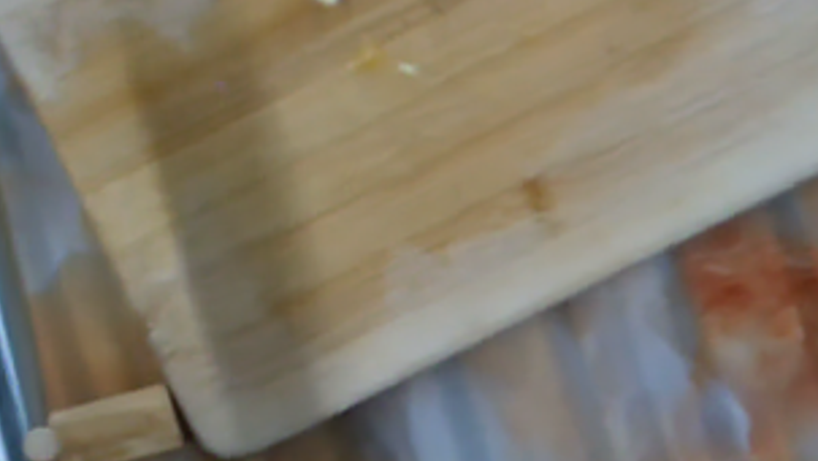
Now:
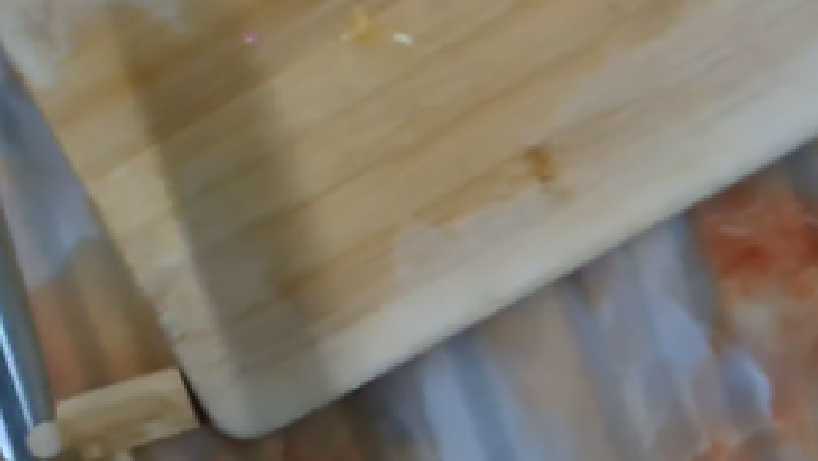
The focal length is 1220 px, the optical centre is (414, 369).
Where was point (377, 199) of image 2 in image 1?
[375, 223]
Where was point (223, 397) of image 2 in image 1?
[210, 414]
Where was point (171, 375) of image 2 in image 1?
[158, 392]
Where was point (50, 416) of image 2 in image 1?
[43, 421]
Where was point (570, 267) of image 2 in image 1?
[558, 297]
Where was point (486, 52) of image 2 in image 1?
[485, 86]
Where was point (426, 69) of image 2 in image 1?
[427, 99]
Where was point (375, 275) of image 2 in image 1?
[369, 297]
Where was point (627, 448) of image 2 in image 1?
out of view
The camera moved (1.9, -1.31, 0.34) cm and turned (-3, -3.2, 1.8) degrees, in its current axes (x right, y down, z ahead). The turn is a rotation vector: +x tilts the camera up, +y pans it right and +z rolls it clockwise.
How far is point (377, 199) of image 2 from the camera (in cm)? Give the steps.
Same point in image 1: (375, 223)
Lens distortion: small
Without the rotation = (375, 223) rotated by (3, 3.2, -1.8) degrees = (438, 158)
Parallax in x = 438 - 377 = 61 px
Pixels from centre = 438 - 414 = 24 px
Depth = (focal length · move right - pixels from centre · move ahead) / parallax = (1220 · 1.9 - 24 · 0.34) / 61 = (2318 - 8.16) / 61 = 2309.84 / 61 = 37.9 cm
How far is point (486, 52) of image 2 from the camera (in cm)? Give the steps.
Same point in image 1: (485, 86)
Lens distortion: small
Without the rotation = (485, 86) rotated by (3, 3.2, -1.8) degrees = (545, 13)
Parallax in x = 545 - 486 = 59 px
Pixels from centre = 545 - 414 = 131 px
Depth = (focal length · move right - pixels from centre · move ahead) / parallax = (1220 · 1.9 - 131 · 0.34) / 59 = (2318 - 44.54) / 59 = 2273.46 / 59 = 38.5 cm
